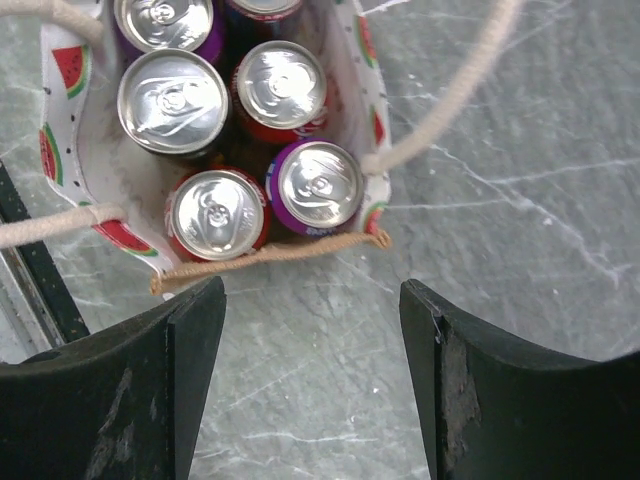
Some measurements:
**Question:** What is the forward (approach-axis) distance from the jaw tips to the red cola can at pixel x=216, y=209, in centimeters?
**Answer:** 7.9

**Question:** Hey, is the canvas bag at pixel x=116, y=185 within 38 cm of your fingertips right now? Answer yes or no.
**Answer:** yes

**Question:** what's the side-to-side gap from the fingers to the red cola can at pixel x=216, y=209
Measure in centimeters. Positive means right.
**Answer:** -6.3

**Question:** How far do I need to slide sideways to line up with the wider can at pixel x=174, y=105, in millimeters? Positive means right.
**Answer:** -76

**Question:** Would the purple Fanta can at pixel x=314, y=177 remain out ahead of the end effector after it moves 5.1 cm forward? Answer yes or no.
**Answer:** yes

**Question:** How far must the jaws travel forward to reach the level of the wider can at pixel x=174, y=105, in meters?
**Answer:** 0.099

